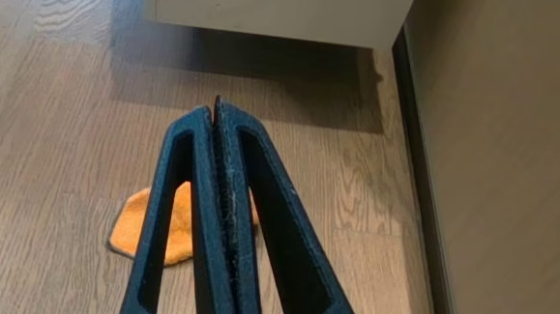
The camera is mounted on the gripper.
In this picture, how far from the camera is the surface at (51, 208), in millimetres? around 809 millimetres
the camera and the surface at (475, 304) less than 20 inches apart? no
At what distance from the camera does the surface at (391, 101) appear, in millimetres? around 1083 millimetres
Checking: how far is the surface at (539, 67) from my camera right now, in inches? around 27.2 inches
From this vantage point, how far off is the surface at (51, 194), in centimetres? around 82.3 centimetres
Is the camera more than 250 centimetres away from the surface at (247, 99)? no
